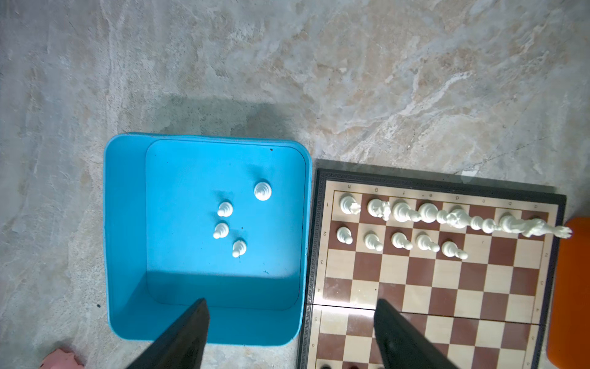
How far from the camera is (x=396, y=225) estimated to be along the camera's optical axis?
233 millimetres

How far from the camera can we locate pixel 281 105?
9.34 inches

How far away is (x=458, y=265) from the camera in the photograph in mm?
238

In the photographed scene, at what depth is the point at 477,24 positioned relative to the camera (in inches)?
9.19

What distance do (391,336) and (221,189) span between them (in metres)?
0.207

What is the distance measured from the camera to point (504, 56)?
236 millimetres

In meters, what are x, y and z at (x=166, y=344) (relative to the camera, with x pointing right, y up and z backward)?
(-0.041, -0.048, -0.068)

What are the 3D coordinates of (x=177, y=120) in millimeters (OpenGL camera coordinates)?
(-130, 74, -237)

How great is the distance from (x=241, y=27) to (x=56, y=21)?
0.201 m

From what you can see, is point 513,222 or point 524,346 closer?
point 513,222

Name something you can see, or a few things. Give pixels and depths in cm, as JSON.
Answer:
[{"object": "blue tray", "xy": [127, 224], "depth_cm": 21.2}]

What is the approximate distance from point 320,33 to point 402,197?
0.194 meters

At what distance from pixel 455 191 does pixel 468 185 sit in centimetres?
1.7

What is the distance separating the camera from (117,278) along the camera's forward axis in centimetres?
20.2

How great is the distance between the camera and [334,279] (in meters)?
0.236

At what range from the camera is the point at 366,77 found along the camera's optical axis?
236mm
